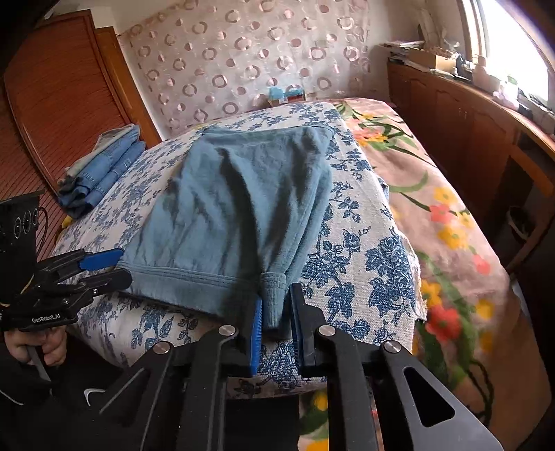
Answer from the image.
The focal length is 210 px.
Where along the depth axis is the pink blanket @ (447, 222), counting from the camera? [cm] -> Around 42.2 cm
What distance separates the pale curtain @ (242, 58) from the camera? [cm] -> Around 138.3 cm
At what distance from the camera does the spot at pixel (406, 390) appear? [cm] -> Around 4.5 cm
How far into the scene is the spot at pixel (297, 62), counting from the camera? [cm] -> Around 140.6 cm
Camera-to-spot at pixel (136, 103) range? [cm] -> Around 151.9 cm
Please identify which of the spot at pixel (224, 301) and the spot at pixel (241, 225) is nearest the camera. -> The spot at pixel (224, 301)
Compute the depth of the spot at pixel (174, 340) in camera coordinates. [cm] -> Around 14.0 cm
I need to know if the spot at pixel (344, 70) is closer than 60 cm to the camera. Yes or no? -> No
